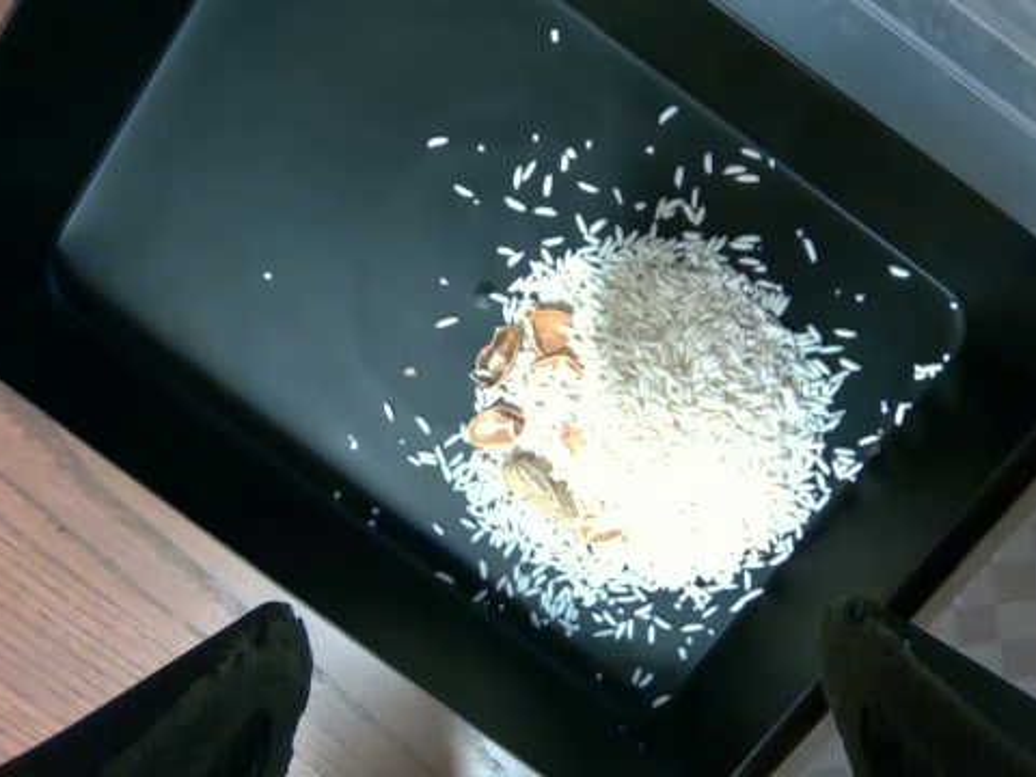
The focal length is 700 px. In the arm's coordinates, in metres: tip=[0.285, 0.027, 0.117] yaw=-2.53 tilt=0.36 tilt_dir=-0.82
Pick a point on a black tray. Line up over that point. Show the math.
Black tray: pixel (85, 277)
Going straight down, the gripper lands at: (575, 460)
Offset right in the picture: about -0.160 m
Offset up in the picture: about 0.056 m
Picture right, in the arm's axes = (cos(yaw), sin(yaw)) = (cos(-2.53), sin(-2.53)) = (-0.819, -0.574)
Picture up, in the arm's axes = (-sin(yaw), cos(yaw)) = (0.574, -0.819)
Move = offset right * picture right + offset up * picture up = -0.160 * (-0.819, -0.574) + 0.056 * (0.574, -0.819) = (0.163, 0.046) m
Goal = tip + move = (0.285, 0.027) + (0.163, 0.046) = (0.448, 0.073) m
Length of the move = sqrt(0.163^2 + 0.046^2) = 0.169 m
Lined up before moving (within 0.02 m)? 0.169 >= 0.02, so no
